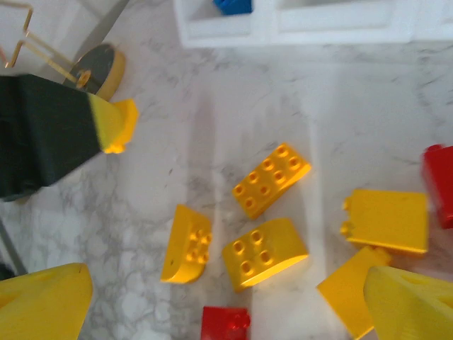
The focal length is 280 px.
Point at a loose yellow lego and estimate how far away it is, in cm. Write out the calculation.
Position in the image: (271, 179)
Edges: (240, 206), (299, 153)
Apparent span = √((299 − 240)² + (206 − 153)²) = 79 px
True span ≈ 6.4 cm
Distance from the camera = focal length × true span ÷ apparent span = 280 × 6.4 ÷ 79 = 22.7 cm
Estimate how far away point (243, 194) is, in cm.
23.2
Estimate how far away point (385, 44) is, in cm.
23.2
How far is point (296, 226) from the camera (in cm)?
21.2
